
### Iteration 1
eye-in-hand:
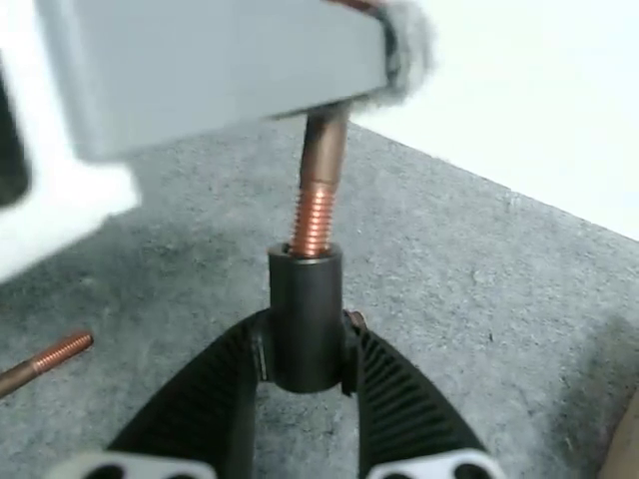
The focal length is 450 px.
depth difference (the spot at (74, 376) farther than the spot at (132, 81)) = 6.4 inches.
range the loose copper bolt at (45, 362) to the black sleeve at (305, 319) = 6.9 inches.
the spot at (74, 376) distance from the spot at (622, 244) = 16.7 inches.
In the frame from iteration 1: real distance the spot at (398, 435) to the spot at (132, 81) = 2.9 inches.

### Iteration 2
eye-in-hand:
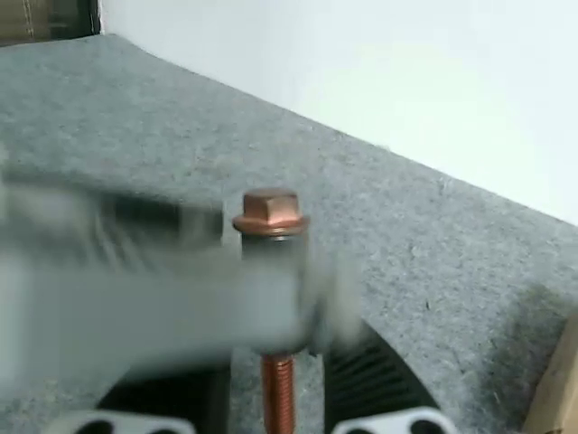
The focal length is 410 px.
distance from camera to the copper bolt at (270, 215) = 4.3 inches.
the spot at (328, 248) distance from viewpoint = 12.8 inches.
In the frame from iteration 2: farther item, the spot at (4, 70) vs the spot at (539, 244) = The spot at (4, 70).
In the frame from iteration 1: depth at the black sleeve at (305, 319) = 4.4 inches.
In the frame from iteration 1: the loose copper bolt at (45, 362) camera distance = 8.7 inches.
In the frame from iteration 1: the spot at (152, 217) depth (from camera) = 13.1 inches.
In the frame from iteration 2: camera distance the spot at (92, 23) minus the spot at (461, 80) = 10.2 inches.
